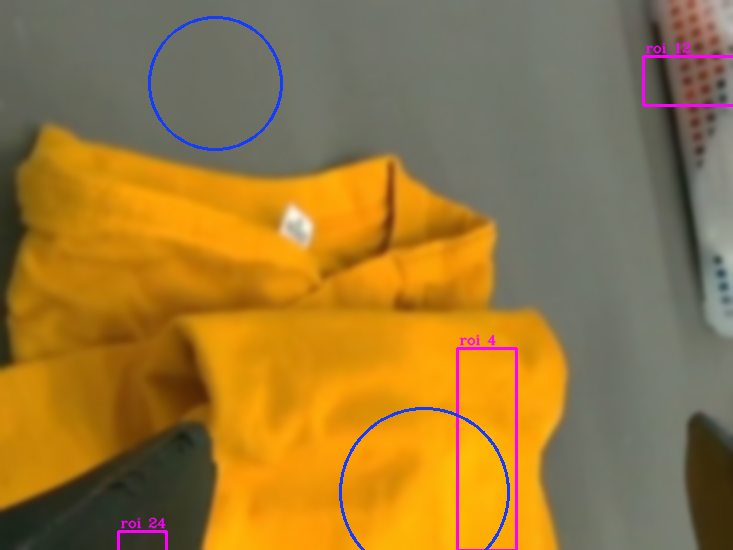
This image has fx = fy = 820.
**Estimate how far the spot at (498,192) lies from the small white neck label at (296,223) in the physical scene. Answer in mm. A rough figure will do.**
161 millimeters

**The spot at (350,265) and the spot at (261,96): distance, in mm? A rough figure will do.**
68 millimeters

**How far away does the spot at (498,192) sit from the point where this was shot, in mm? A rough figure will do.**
410 millimeters

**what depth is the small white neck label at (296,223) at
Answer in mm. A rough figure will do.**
278 millimeters

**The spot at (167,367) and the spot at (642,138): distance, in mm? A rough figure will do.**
449 millimeters

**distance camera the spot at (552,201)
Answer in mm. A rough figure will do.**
453 millimeters

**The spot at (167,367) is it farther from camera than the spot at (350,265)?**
No

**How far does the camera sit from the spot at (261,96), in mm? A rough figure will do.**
296 millimeters

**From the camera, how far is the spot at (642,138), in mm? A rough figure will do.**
572 millimeters

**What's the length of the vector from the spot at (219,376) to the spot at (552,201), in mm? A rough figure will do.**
293 millimeters

